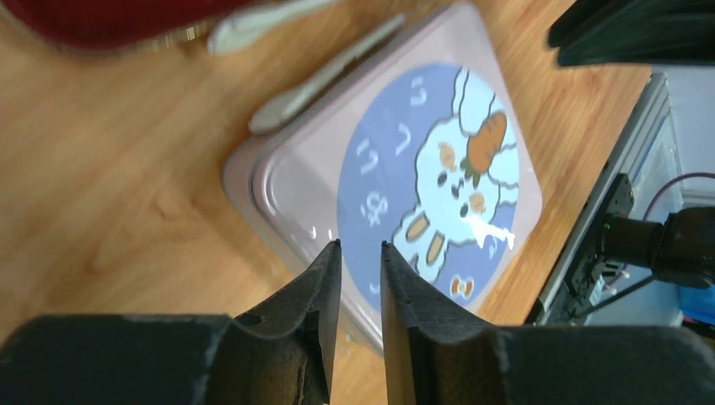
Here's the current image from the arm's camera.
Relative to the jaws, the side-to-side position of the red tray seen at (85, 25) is twelve centimetres left.
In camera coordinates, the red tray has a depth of sixteen centimetres.
